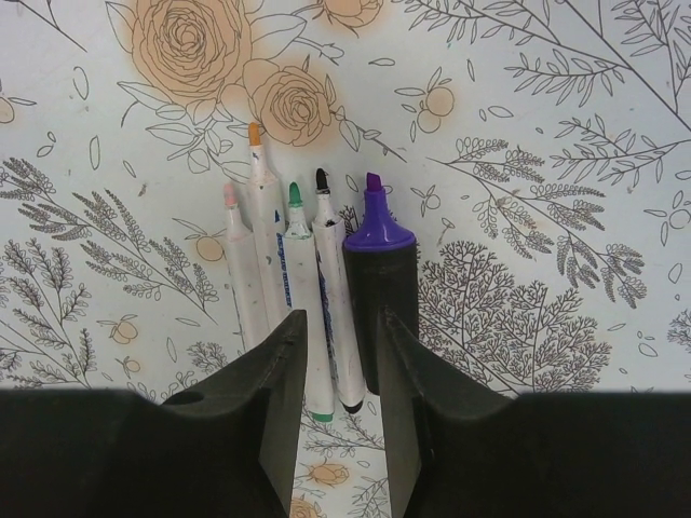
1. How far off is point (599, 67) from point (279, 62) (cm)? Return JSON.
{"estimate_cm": 11.0}
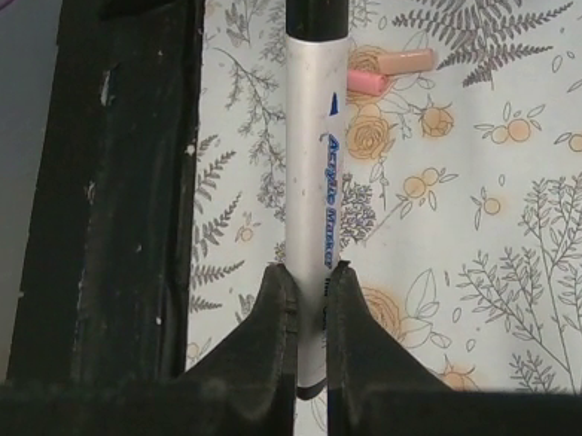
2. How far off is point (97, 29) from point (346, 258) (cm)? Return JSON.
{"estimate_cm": 28.8}
